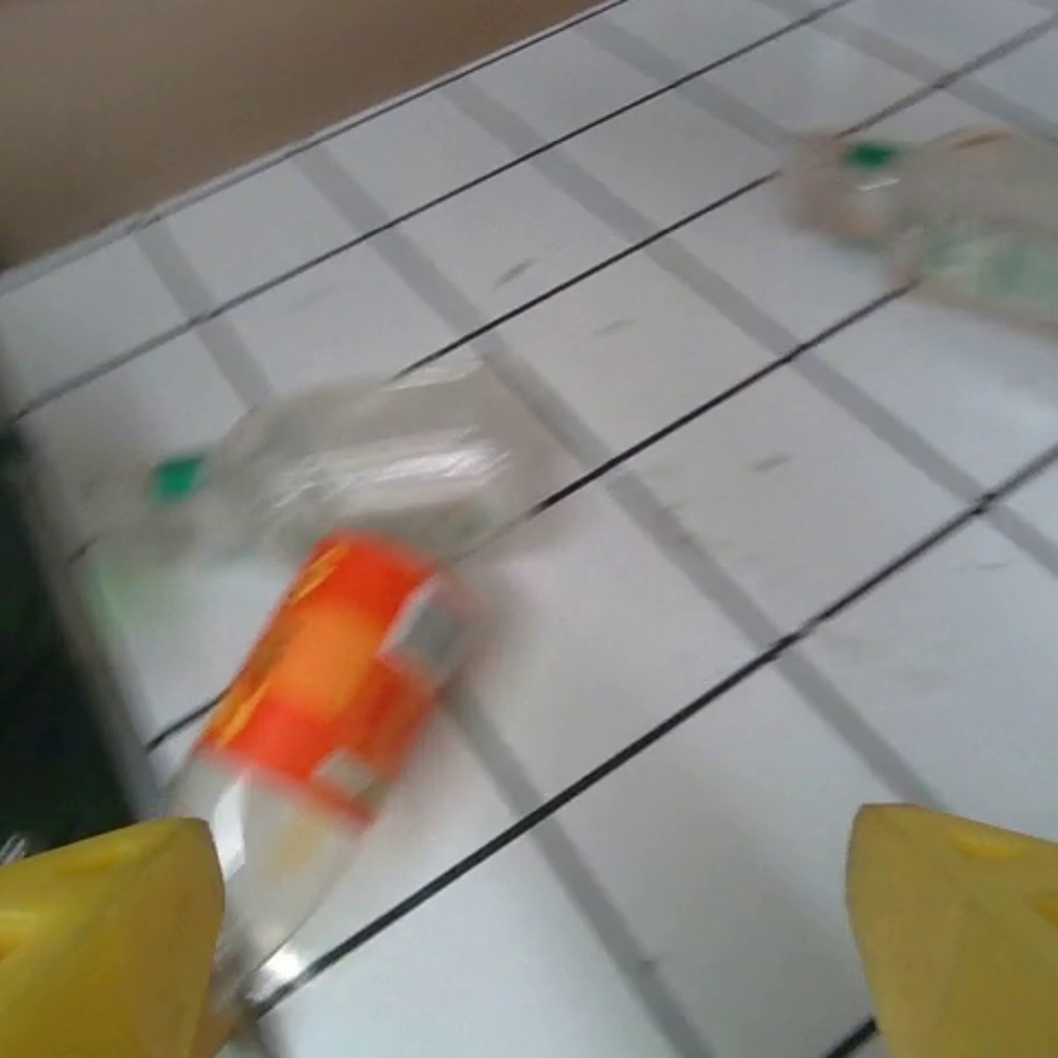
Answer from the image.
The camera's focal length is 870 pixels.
To slide the bottle at (296, 761) to the horizontal centre of the photo, which way should it move, right or left? -> Right.
Say someone nudges the bottle at (296, 761) straight toward the middle of the picture. Would it slide right or left? -> Right.
